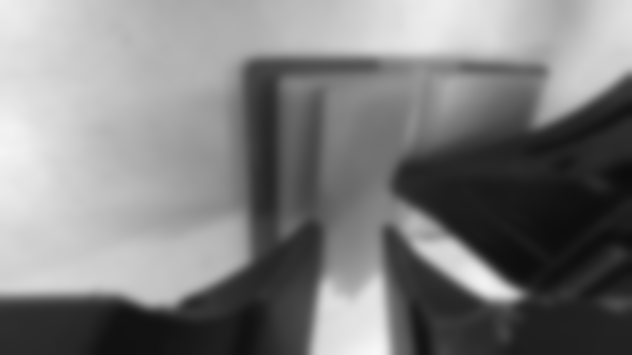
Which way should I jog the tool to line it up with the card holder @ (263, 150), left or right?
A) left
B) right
A
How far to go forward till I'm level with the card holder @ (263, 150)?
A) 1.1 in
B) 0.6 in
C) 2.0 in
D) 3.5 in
A
